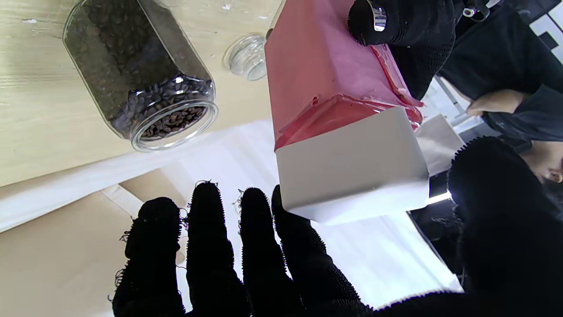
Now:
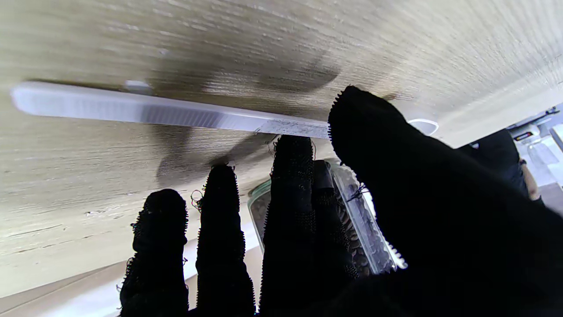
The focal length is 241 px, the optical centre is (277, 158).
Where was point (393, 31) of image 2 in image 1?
out of view
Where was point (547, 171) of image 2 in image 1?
[435, 107]
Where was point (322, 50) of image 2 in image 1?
out of view
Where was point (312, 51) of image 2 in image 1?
out of view
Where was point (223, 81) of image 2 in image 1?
out of view
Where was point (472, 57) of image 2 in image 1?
out of view
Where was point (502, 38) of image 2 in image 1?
out of view
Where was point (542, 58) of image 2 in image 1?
out of view
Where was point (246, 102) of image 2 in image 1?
out of view
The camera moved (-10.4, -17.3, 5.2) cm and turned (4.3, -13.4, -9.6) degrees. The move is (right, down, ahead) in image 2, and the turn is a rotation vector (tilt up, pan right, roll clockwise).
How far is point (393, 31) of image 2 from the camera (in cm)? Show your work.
Same point in image 1: out of view, so can't triangulate
Depth ≈ 7.9 cm
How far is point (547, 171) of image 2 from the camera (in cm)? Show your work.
Same point in image 1: (435, 107)
Lens distortion: too large to triangulate
Depth ≈ 215.2 cm
